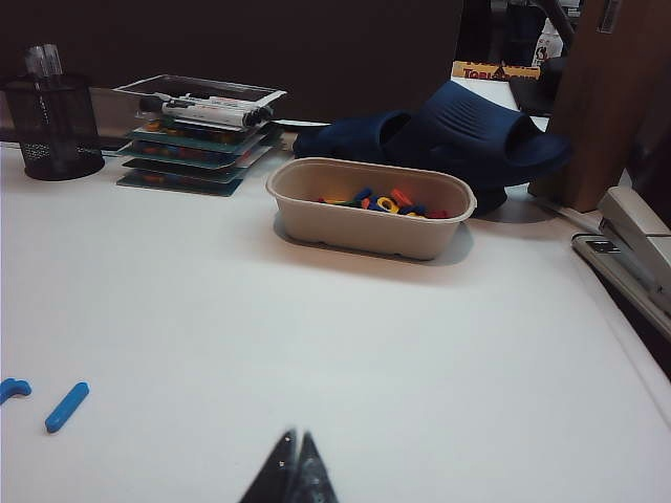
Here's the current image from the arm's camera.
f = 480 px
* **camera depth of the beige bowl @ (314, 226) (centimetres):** 42.5
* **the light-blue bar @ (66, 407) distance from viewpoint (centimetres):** 26.4
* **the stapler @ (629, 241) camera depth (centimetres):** 40.0
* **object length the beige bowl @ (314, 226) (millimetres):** 167
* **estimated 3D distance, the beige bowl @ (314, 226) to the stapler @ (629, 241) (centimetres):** 26.7
